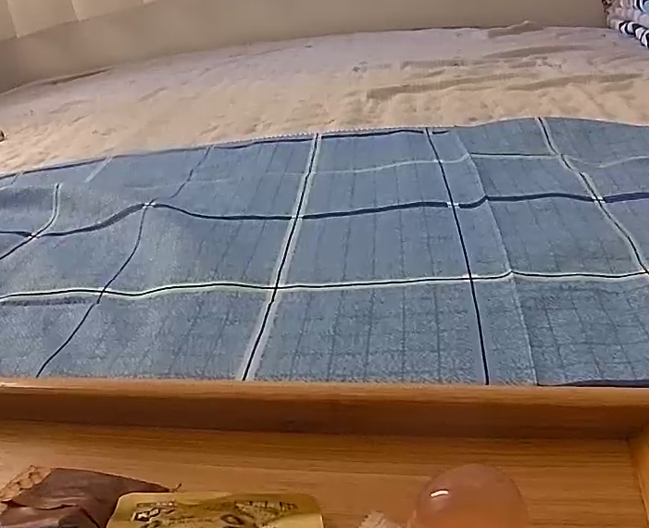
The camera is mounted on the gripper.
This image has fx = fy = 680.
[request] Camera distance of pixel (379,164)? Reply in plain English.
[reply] The depth of pixel (379,164) is 558 mm.
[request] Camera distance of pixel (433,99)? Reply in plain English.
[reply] The depth of pixel (433,99) is 777 mm.
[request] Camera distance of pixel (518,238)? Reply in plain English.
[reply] The depth of pixel (518,238) is 404 mm.
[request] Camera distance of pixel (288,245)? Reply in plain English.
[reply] The depth of pixel (288,245) is 429 mm.
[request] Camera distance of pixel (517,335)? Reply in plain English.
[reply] The depth of pixel (517,335) is 314 mm.
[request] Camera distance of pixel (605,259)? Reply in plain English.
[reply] The depth of pixel (605,259) is 374 mm.
